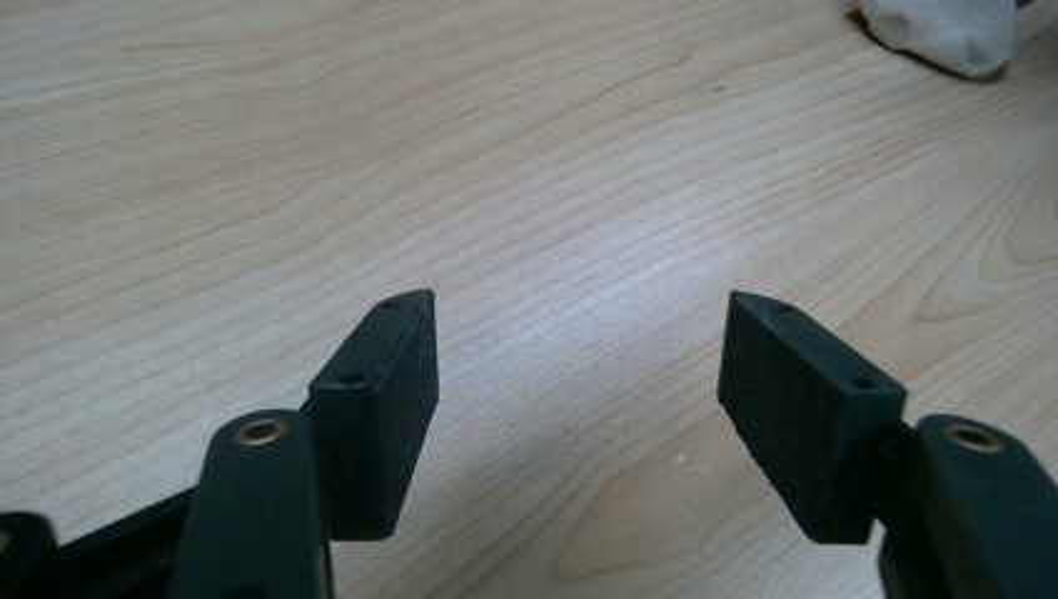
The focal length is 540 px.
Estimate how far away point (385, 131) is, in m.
0.185
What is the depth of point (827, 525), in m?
0.073
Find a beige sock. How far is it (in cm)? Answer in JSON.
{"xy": [956, 31], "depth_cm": 22.3}
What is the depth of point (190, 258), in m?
0.155
